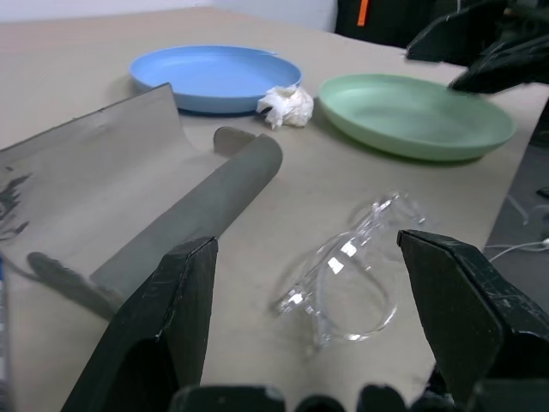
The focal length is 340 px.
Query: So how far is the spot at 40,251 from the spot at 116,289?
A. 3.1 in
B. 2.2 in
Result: A
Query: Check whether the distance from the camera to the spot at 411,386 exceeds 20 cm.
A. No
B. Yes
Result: A
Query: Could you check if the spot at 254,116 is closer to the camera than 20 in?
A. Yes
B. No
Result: A
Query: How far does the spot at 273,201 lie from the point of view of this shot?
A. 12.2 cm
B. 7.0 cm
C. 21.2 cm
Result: C
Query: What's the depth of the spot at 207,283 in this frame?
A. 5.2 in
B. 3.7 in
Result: B
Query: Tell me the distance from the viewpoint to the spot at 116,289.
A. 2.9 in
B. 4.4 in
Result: B
